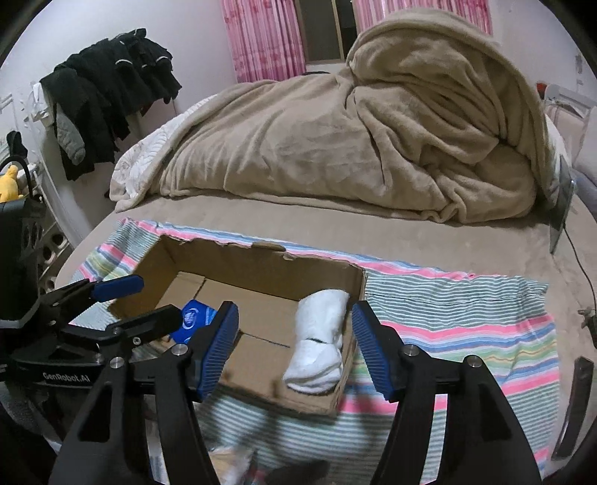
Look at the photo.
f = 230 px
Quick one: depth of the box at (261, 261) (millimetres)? 226mm
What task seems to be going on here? Probably packing or unpacking a cardboard box.
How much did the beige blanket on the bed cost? Can't tell from the photo.
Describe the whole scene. A bedroom is seen from behind black gripper arms with blue pads, which reach toward an open cardboard box on a striped cloth. The box holds a rolled white cloth and a small blue item. Behind it are a bulky beige blanket on a bed, dark clothes hanging on the wall and pink curtains by a window.
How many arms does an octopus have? An octopus has eight arms.
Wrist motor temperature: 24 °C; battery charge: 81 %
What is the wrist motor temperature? The wrist motor temperature is 24 °C.
